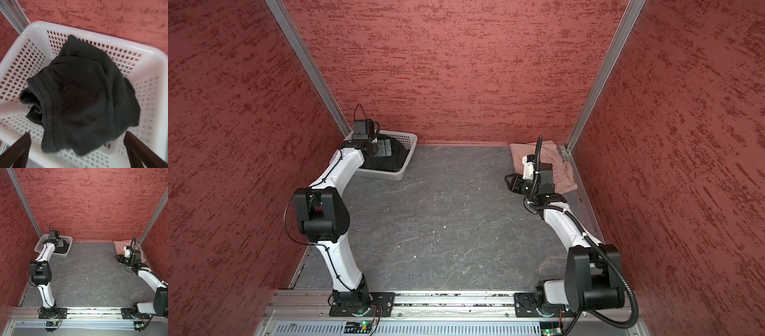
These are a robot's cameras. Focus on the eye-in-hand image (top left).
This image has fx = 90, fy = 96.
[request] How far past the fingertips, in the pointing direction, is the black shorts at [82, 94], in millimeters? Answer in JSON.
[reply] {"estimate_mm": 102}
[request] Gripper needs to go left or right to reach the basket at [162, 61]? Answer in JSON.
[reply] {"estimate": "right"}
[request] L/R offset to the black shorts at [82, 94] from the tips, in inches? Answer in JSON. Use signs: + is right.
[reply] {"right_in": 0.5}
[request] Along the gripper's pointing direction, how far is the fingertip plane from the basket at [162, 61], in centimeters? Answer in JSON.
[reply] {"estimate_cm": 12.4}
